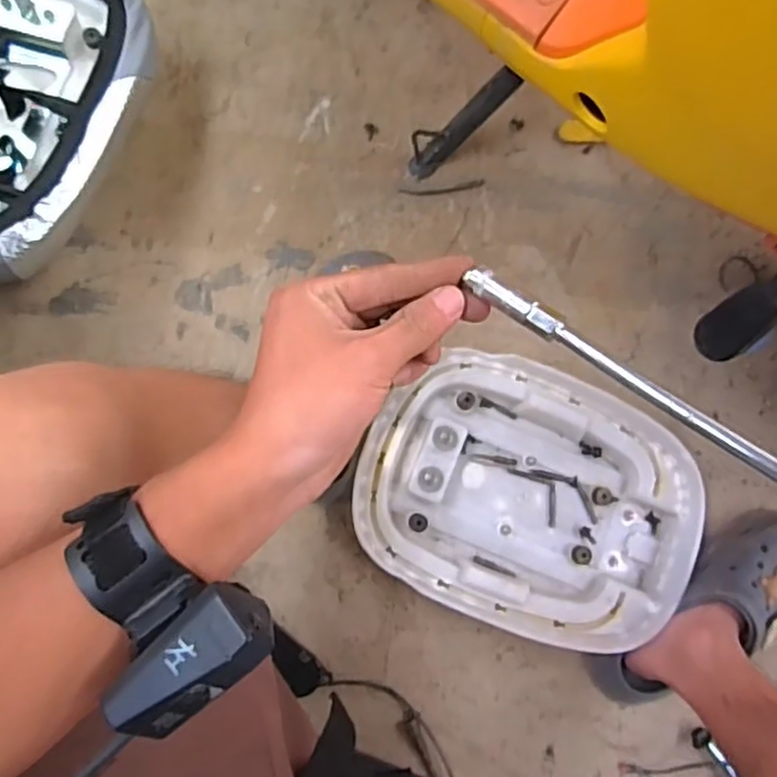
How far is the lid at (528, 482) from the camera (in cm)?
74.4
